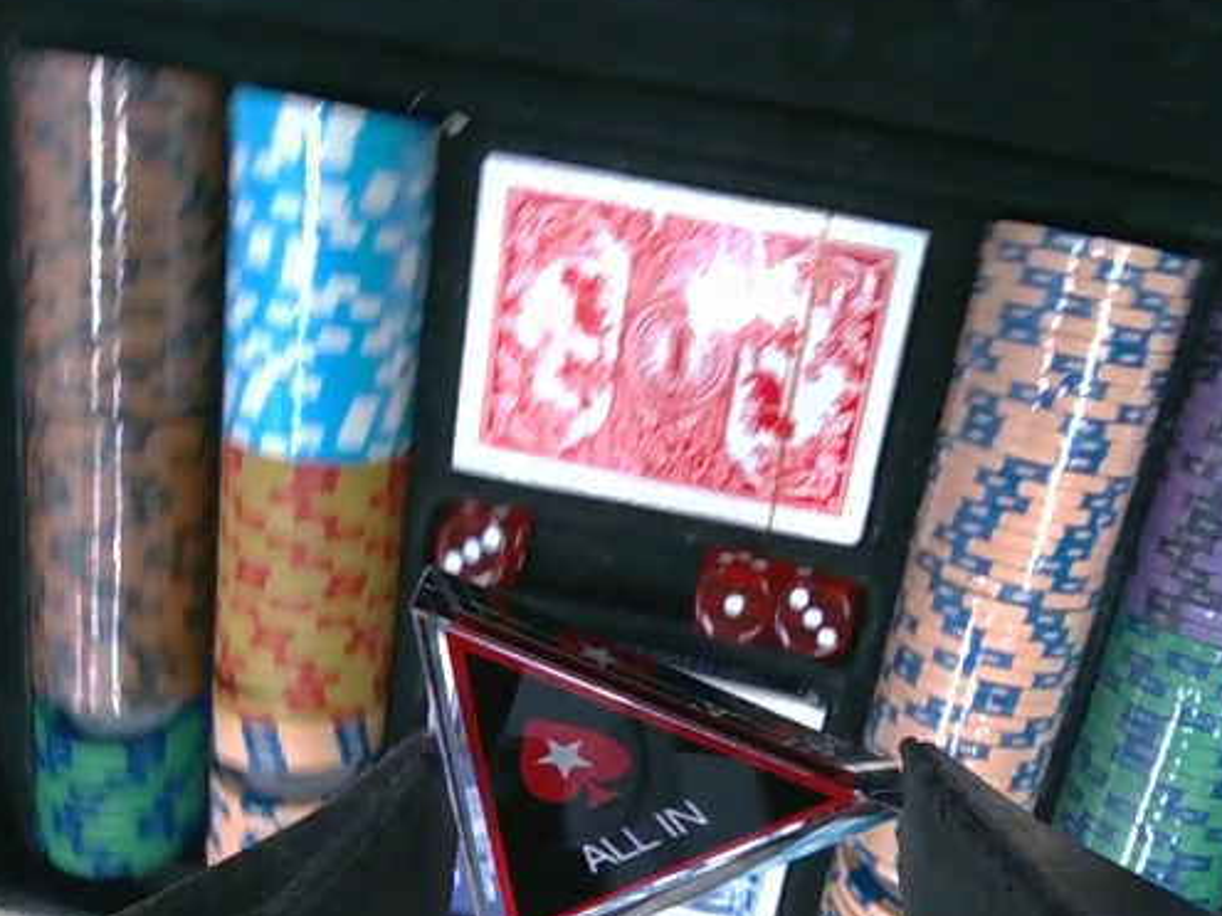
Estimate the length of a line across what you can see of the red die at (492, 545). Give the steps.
True span: about 2.0 cm
Opposite edges: (438, 537), (526, 550)
Span in the image = sqrt((526 - 438)^2 + (550 - 537)^2) = 89 px
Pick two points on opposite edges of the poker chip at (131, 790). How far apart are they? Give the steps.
True span: about 3.8 cm
Opposite edges: (35, 789), (203, 792)
Span in the image = sqrt((203 - 35)^2 + (792 - 789)^2) = 168 px
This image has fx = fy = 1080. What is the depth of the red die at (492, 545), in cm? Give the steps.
Distance = focal length * true span / span in the image = 1080 * 2.0 / 89 = 24.3 cm
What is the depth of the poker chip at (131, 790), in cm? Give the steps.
Distance = focal length * true span / span in the image = 1080 * 3.8 / 168 = 24.4 cm
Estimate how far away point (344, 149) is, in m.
0.20
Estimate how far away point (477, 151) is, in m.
0.21
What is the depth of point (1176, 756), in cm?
21.3
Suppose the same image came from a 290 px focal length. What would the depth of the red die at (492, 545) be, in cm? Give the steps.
Distance = focal length * true span / span in the image = 290 * 2.0 / 89 = 6.5 cm
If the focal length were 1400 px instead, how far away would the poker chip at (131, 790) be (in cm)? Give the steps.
Distance = focal length * true span / span in the image = 1400 * 3.8 / 168 = 31.7 cm
